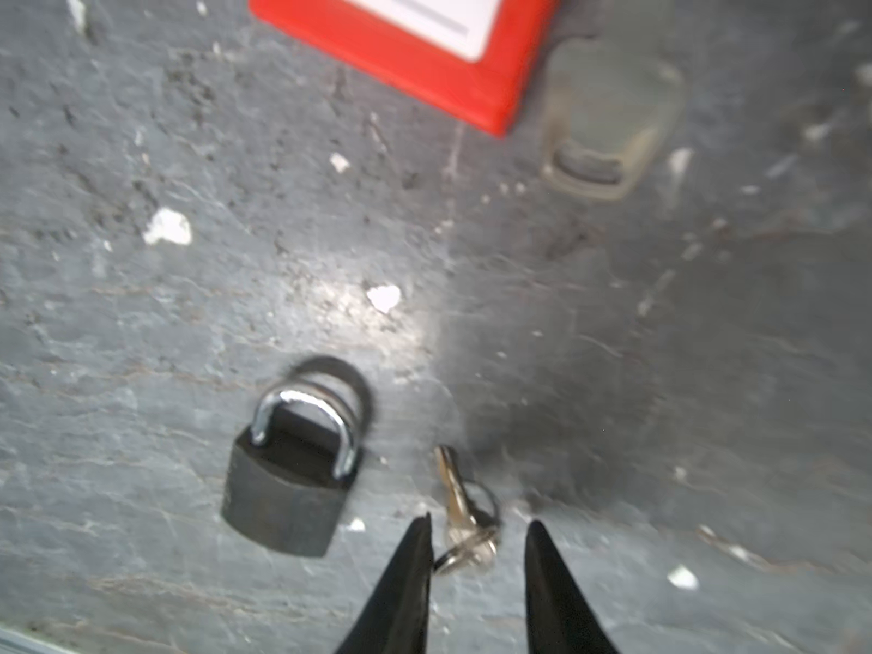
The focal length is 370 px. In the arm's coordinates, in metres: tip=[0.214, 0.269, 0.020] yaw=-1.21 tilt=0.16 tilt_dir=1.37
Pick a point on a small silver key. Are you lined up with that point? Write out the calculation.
Small silver key: at (466, 524)
Where the gripper would land: (479, 501)
Error right in the picture ≈ -0.003 m
Error up in the picture ≈ -0.008 m
Picture right, in the arm's axes = (cos(yaw), sin(yaw)) = (cos(-1.21), sin(-1.21)) = (0.353, -0.936)
Picture up, in the arm's axes = (-sin(yaw), cos(yaw)) = (0.936, 0.353)
Move = error right · picture right + error up · picture up = -0.003 · (0.353, -0.936) + (-0.008) · (0.936, 0.353) = (-0.009, 0.000) m
Target = tip + move = (0.214, 0.269) + (-0.009, 0.000) = (0.205, 0.269) m
Distance to move = √((-0.009)² + 0.000²) = 0.009 m
Lined up (within 0.02 m)? 0.009 < 0.02, so yes
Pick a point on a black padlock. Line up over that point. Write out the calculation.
Black padlock: at (287, 497)
Where the gripper would land: (479, 501)
Error right in the picture ≈ -0.048 m
Error up in the picture ≈ 0.008 m
Picture right, in the arm's axes = (cos(yaw), sin(yaw)) = (cos(-1.21), sin(-1.21)) = (0.353, -0.936)
Picture up, in the arm's axes = (-sin(yaw), cos(yaw)) = (0.936, 0.353)
Move = error right · picture right + error up · picture up = -0.048 · (0.353, -0.936) + 0.008 · (0.936, 0.353) = (-0.009, 0.048) m
Target = tip + move = (0.214, 0.269) + (-0.009, 0.048) = (0.205, 0.317) m
Distance to move = √((-0.009)² + 0.048²) = 0.049 m
Lined up before the move (within 0.02 m)? 0.049 ≥ 0.02, so no
